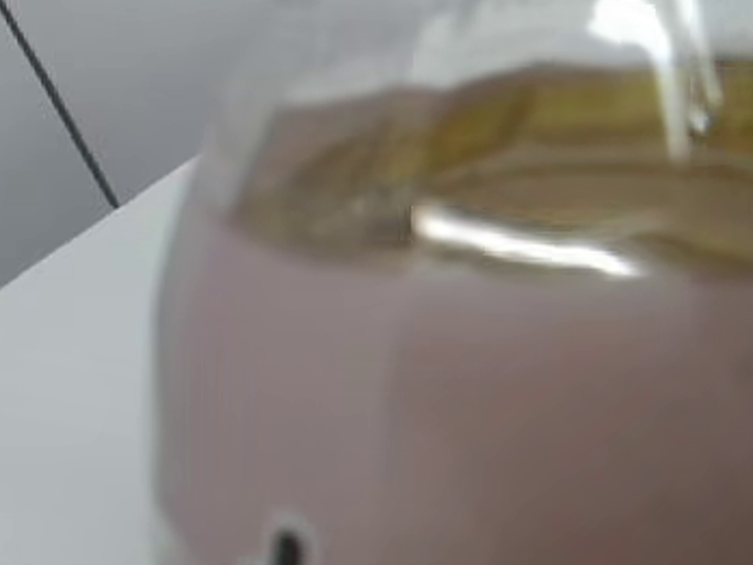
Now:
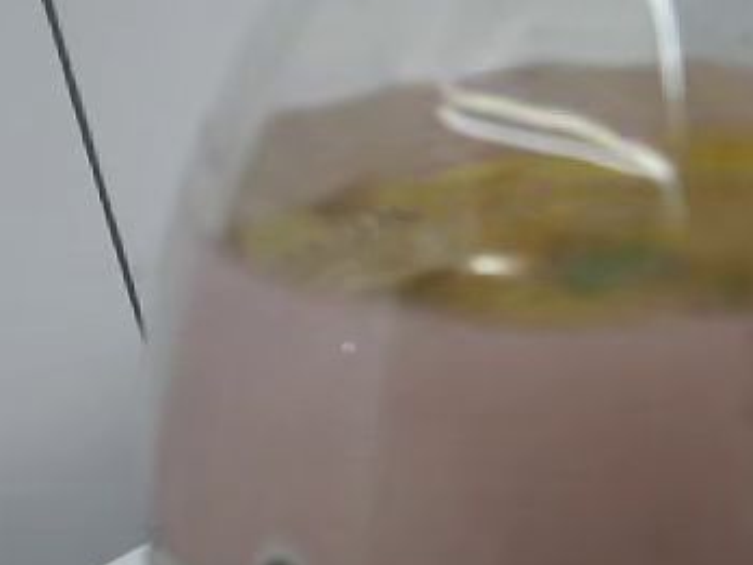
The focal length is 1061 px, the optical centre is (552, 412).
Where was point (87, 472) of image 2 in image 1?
out of view
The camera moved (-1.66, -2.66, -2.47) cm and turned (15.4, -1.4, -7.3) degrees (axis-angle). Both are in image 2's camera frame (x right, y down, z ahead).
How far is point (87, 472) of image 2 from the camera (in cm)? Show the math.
In image 1: out of view, so can't triangulate
Depth by eye ≈ 51.6 cm
